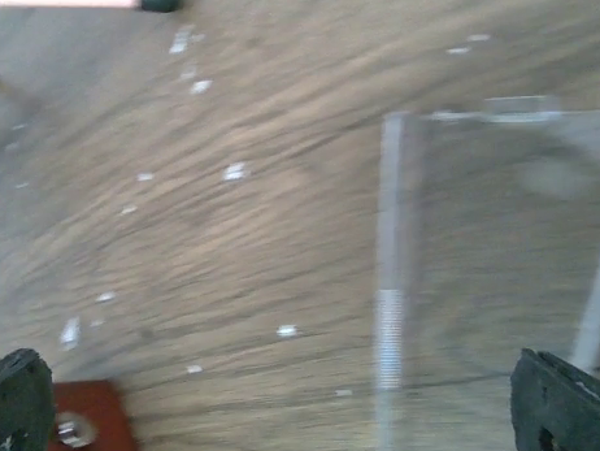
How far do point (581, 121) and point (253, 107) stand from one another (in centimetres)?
14.8

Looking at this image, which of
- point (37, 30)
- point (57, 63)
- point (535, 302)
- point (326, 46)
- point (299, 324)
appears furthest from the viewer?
point (37, 30)

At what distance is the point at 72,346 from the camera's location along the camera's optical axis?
312 millimetres

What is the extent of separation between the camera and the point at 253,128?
249 millimetres

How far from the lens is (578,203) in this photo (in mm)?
154

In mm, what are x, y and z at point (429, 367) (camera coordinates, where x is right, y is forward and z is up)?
(43, 172, -47)

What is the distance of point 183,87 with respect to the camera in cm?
29.4

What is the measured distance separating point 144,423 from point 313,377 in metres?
0.108

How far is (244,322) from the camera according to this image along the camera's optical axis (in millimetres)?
227

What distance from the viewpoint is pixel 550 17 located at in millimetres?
169

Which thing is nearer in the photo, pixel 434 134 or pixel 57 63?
pixel 434 134

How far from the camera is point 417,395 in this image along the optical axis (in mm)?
173

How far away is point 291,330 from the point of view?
0.210 meters

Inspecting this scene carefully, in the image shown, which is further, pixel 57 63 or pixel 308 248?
pixel 57 63

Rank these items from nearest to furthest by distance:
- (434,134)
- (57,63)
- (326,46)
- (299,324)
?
(434,134) < (299,324) < (326,46) < (57,63)

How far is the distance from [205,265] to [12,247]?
0.239 m

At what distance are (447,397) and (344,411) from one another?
40mm

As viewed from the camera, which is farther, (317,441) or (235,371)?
(235,371)

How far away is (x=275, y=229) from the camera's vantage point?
0.226 meters

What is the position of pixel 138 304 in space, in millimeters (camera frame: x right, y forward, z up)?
(-90, 278, -44)

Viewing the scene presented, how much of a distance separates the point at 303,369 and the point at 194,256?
0.087 m

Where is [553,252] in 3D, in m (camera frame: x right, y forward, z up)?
(0.076, 0.155, -0.008)

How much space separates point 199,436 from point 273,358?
0.180 feet
